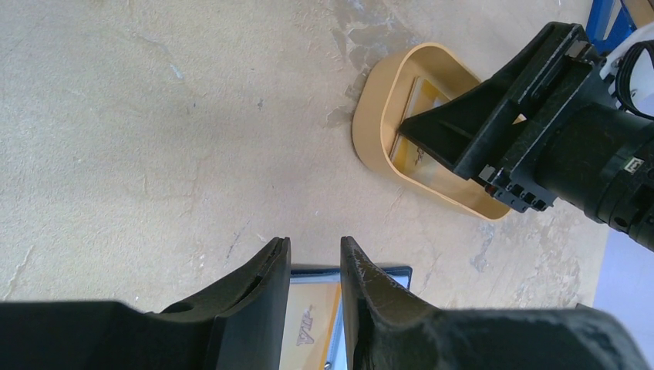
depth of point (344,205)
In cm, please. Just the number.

26.8

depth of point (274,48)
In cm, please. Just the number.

22.0

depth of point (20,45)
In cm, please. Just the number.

15.8

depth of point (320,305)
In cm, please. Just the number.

25.9

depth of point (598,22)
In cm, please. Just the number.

41.5

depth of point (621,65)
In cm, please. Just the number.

19.0

